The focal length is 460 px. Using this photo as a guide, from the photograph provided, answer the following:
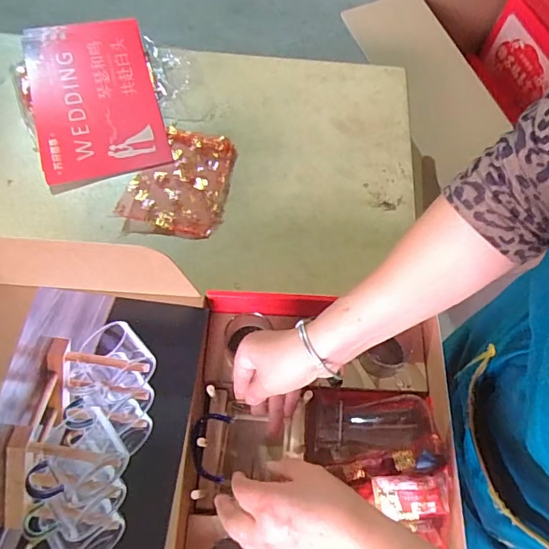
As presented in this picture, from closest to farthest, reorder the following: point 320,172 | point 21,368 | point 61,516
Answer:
point 61,516 < point 21,368 < point 320,172

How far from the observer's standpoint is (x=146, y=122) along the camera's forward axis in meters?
0.79

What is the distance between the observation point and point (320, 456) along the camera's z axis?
0.50m

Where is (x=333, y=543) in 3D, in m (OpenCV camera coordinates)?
(0.048, 0.218, 0.370)

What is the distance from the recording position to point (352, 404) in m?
0.54

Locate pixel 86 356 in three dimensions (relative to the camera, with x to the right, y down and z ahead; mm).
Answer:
(-207, 90, 504)

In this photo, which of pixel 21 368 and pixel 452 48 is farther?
pixel 452 48

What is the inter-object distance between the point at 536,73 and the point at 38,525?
4.802ft

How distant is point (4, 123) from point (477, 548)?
36.70 inches

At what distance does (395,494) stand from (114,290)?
37.4 cm

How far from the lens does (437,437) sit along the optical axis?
490mm

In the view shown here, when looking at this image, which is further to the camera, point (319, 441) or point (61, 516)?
point (319, 441)

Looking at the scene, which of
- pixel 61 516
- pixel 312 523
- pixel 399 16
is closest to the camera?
pixel 312 523

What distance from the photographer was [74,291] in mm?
533

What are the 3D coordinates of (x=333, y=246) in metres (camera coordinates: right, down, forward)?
(0.091, -0.043, 0.714)

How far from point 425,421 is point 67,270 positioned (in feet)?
1.43

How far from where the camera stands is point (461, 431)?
536mm

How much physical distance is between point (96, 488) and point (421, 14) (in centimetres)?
119.9

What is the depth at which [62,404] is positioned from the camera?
18.98 inches

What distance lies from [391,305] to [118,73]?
0.68 m

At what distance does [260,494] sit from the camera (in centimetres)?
39.7

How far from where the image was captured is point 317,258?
701mm

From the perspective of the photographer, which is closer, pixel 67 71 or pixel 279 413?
pixel 279 413
